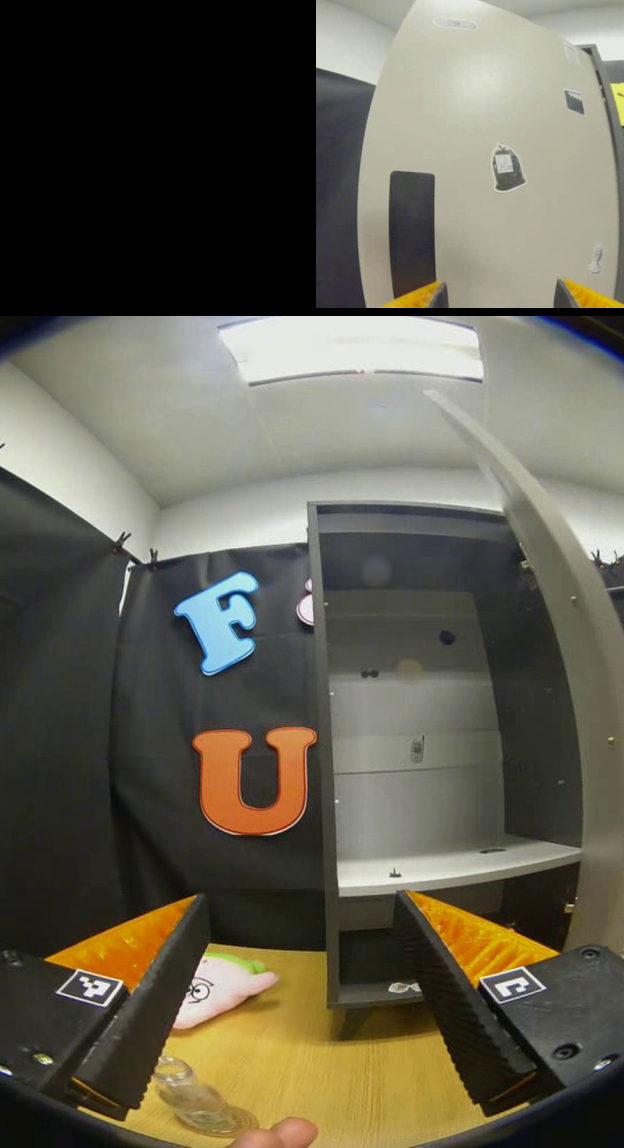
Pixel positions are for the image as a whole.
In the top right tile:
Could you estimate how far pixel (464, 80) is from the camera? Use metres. 0.24 metres or so.
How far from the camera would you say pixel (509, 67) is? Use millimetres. 281 millimetres, roughly.
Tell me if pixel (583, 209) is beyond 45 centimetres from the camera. No.
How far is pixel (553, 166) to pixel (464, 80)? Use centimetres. It's about 15 centimetres.
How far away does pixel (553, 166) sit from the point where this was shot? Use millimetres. About 267 millimetres from the camera.
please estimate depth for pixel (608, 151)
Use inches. 13 inches from the camera.
